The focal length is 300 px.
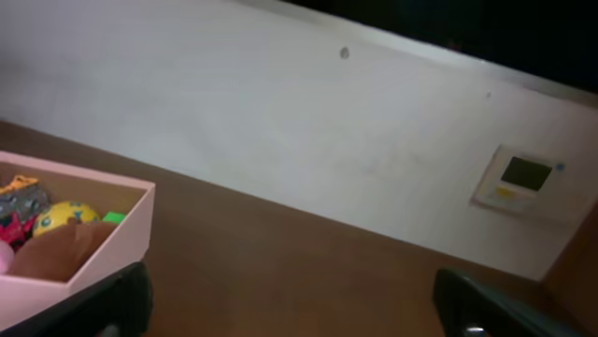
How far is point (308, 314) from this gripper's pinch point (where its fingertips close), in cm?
34.7

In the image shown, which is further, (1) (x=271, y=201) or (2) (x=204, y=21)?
(1) (x=271, y=201)

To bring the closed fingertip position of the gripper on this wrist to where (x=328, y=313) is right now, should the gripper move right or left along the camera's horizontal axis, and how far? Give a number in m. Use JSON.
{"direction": "right", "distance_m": 0.044}

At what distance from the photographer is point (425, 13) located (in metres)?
0.535

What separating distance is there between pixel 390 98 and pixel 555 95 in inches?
11.63

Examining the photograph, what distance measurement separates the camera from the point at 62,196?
39.3cm

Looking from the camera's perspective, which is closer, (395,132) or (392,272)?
(392,272)

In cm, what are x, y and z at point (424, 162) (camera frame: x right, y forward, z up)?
(26.0, 61.3, 1.0)

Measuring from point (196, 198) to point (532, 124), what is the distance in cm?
65.9

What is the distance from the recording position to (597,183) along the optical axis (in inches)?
23.19

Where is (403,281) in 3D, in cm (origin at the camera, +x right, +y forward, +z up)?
(18.8, 53.0, -20.0)

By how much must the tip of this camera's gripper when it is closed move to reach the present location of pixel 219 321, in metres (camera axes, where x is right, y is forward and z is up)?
(-0.091, 0.260, -0.146)

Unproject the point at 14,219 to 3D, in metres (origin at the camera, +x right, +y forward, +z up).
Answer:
(-0.318, 0.339, -0.059)

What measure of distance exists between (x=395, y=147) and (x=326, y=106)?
162mm

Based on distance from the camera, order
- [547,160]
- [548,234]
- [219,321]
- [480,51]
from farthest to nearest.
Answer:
[548,234]
[547,160]
[480,51]
[219,321]

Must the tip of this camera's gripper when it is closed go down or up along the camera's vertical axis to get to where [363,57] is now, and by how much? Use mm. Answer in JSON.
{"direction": "up", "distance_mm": 239}

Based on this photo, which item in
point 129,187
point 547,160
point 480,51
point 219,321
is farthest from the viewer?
point 547,160

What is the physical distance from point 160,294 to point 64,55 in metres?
0.556

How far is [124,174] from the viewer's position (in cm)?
60.3

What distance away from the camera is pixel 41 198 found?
1.241 feet

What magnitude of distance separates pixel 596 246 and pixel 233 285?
694mm

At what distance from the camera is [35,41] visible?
61.7 centimetres

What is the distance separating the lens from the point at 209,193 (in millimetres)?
631

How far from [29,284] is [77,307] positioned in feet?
0.736

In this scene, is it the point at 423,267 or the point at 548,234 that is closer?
the point at 423,267

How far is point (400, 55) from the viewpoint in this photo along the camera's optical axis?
0.556m

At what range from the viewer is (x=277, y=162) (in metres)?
0.646
